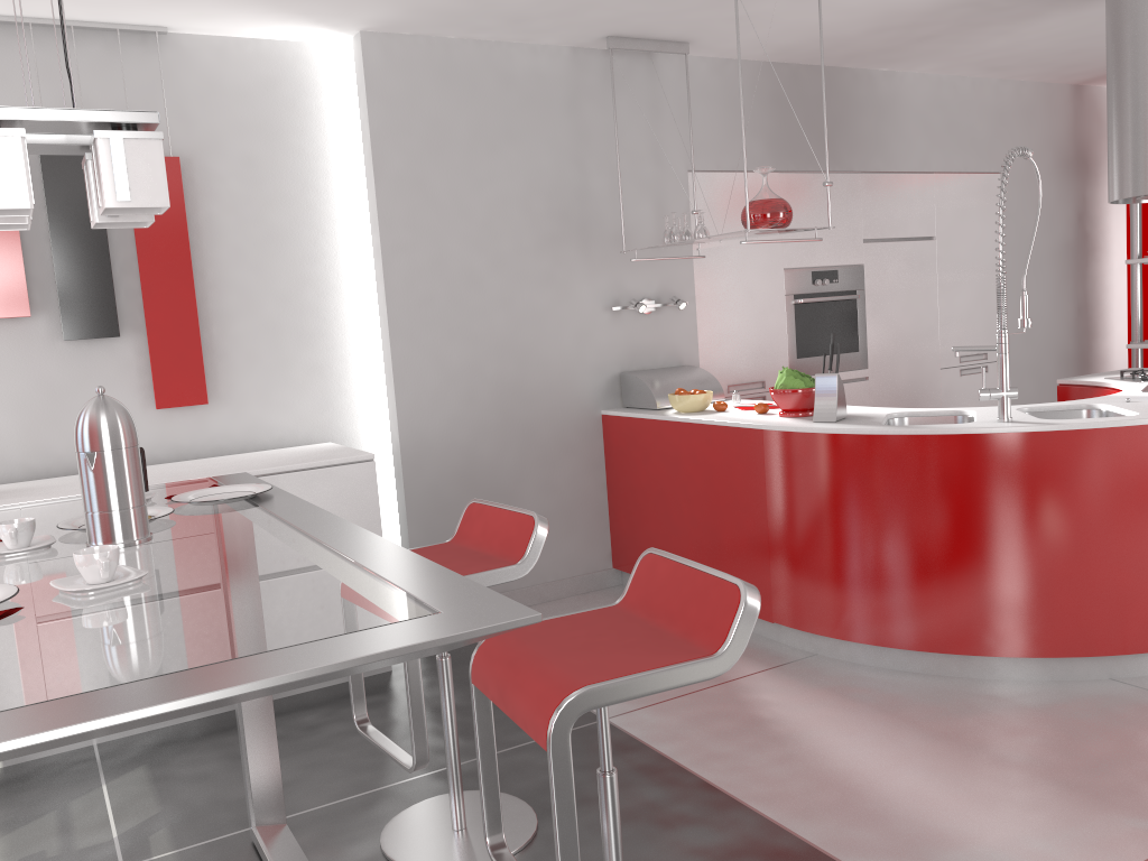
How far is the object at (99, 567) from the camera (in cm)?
147.4
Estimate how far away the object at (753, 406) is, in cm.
445.5
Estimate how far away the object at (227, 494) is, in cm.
222.3
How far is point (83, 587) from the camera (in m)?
1.48
